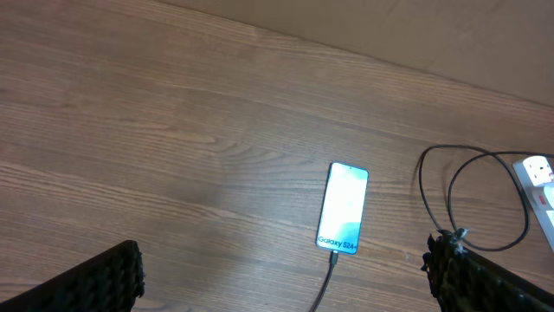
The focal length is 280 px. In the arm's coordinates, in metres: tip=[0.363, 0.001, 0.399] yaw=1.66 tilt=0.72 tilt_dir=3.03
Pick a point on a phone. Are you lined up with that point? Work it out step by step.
Phone: pixel (339, 230)
Going straight down, the gripper lands at: (235, 233)
Error right in the picture: about 0.183 m
Error up in the picture: about 0.007 m
Picture right, in the arm's axes = (cos(yaw), sin(yaw)) = (cos(1.66), sin(1.66)) = (-0.089, 0.996)
Picture up, in the arm's axes = (-sin(yaw), cos(yaw)) = (-0.996, -0.089)
Move = error right * picture right + error up * picture up = 0.183 * (-0.089, 0.996) + 0.007 * (-0.996, -0.089) = (-0.023, 0.182) m
New position = tip + move = (0.363, 0.001) + (-0.023, 0.182) = (0.340, 0.183) m
Distance to move = sqrt((-0.023)^2 + 0.182^2) = 0.183 m
Lined up (within 0.02 m)? 0.183 >= 0.02, so no
